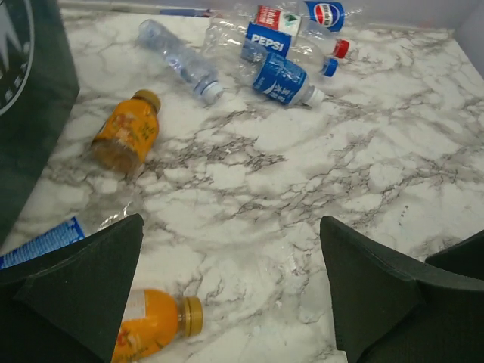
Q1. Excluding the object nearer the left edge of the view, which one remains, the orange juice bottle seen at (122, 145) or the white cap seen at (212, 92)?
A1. the white cap

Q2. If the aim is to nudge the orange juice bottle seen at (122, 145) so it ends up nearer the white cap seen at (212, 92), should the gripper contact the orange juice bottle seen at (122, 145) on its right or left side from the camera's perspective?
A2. left

